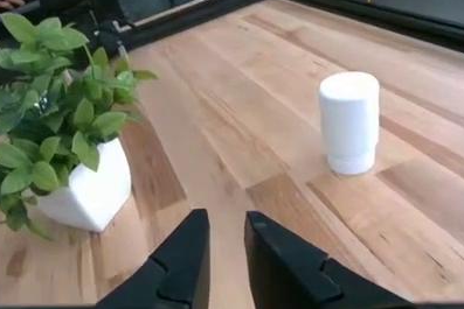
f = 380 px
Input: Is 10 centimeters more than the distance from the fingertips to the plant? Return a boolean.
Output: False
